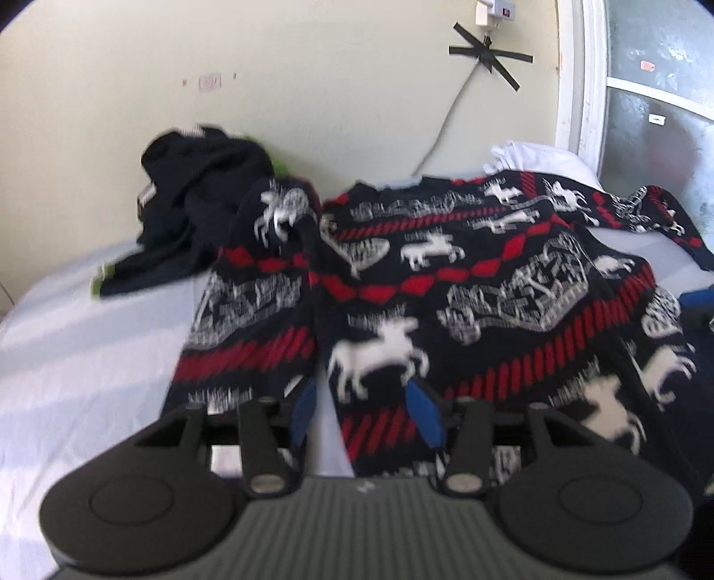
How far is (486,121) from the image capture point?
1.734 feet

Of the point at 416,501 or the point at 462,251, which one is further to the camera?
the point at 462,251

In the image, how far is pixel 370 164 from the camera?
20.43 inches

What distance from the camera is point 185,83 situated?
34.2cm

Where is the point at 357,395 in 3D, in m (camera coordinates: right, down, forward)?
(-0.004, 0.044, 0.166)

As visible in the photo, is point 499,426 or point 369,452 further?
point 369,452

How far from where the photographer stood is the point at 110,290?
0.882 ft

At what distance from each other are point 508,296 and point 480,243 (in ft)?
0.26

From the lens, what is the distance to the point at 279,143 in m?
0.45

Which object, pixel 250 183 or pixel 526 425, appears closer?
pixel 526 425

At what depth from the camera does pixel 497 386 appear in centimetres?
16.6

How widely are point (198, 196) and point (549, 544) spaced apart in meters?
0.37

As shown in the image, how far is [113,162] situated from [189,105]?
14.3 cm

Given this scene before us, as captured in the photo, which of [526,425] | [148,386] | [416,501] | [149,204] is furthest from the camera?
[149,204]

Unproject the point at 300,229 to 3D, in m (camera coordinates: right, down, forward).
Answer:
(-0.051, -0.064, 0.260)

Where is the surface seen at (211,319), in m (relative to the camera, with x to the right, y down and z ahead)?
(-0.114, 0.007, 0.232)

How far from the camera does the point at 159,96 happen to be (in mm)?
335

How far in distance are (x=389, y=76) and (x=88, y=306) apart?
0.53 meters

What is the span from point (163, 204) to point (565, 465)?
1.366ft

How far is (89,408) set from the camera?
0.544 feet

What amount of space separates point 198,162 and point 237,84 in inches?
6.72

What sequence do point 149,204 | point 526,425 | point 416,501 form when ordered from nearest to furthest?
point 416,501, point 526,425, point 149,204

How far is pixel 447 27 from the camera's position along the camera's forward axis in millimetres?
412
